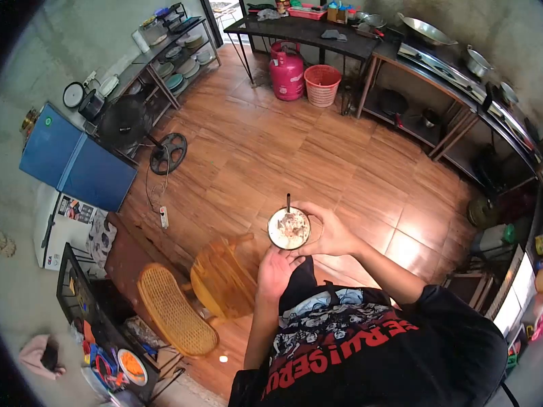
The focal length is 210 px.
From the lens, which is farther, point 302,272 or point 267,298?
point 302,272

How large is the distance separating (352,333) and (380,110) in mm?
1841

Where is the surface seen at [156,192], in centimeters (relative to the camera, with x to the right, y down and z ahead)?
(-113.6, -10.5, 183.6)

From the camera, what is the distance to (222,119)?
193.4 cm

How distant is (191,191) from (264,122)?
0.908 m

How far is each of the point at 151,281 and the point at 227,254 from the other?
1.514ft

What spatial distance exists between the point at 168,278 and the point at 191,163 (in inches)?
48.78

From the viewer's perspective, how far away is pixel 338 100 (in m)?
1.713

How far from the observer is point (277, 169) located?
1.711 metres

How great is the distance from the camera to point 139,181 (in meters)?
1.906

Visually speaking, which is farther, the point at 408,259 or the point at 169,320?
the point at 408,259

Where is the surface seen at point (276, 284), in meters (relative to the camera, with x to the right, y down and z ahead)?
(0.010, 0.190, 0.463)

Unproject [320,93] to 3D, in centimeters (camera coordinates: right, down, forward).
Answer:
(39.9, -93.8, 156.3)

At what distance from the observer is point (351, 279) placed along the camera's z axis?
1375mm

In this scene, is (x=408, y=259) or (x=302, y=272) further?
(x=408, y=259)

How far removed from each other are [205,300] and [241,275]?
255mm

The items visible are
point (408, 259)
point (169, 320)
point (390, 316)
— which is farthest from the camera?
point (408, 259)

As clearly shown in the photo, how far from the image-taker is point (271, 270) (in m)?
0.464

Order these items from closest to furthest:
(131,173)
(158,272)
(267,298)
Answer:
(267,298) → (158,272) → (131,173)

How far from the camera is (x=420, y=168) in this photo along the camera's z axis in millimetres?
1474

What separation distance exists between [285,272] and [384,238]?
4.072ft

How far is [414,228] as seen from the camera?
4.496 feet

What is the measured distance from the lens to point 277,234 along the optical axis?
37.7cm
